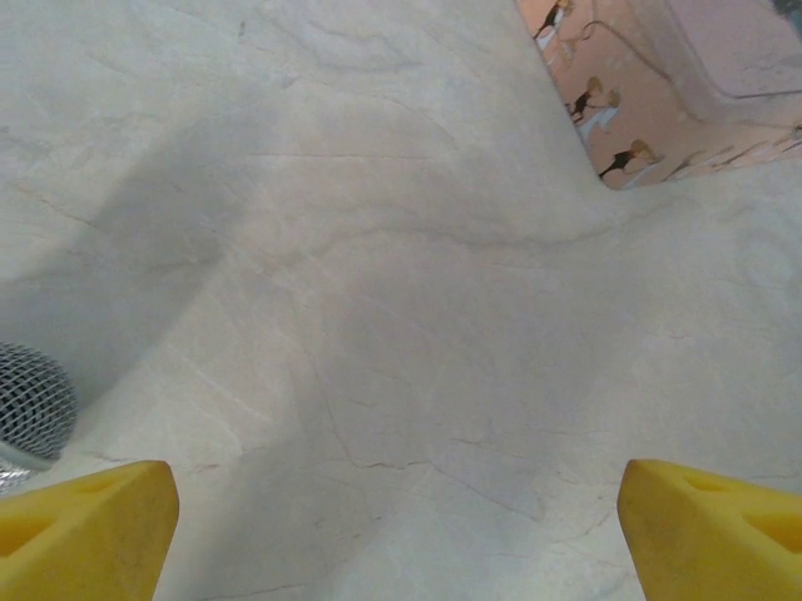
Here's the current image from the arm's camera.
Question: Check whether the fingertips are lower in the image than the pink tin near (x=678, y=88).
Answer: yes

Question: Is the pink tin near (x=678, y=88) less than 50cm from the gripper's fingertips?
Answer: yes

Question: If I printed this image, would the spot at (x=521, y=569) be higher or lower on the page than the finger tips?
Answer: lower

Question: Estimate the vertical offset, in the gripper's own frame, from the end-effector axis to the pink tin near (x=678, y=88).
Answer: 6.1cm up

